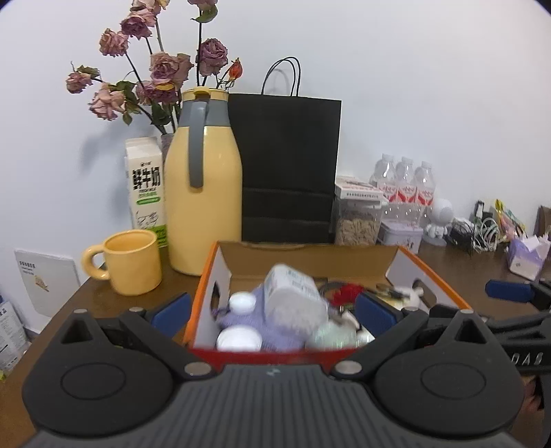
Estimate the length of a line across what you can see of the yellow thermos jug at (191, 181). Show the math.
True size ≈ 13.3 cm
Edges: (163, 181), (242, 181)
Apparent size = 242 - 163 = 79 px
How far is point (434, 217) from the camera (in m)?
0.631
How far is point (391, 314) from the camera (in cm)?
10.2
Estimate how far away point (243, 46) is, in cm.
51.5
